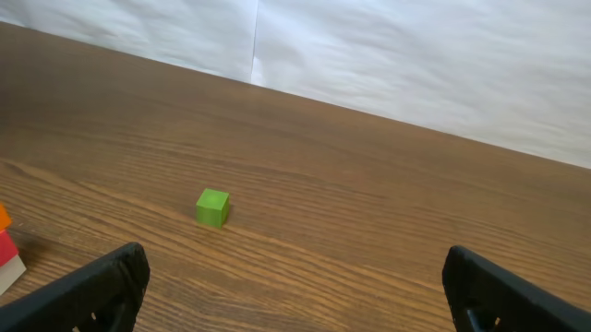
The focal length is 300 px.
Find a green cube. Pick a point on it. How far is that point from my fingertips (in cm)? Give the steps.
Where the fingertips would meet: at (295, 262), depth ≈ 9.9 cm
Green cube: at (214, 199), depth ≈ 31.5 cm
Ahead = object depth - fingertip depth = 31.5 - 9.9 = 21.6 cm
Right of the fingertips ≈ -8.3 cm
Down from the fingertips ≈ 0.1 cm
Total distance = √(ahead² + right² + down²) = √(21.6² + (-8.3)² + 0.1²) = 23.1 cm
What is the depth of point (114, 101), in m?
0.486
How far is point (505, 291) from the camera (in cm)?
7.2
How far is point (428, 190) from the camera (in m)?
0.429
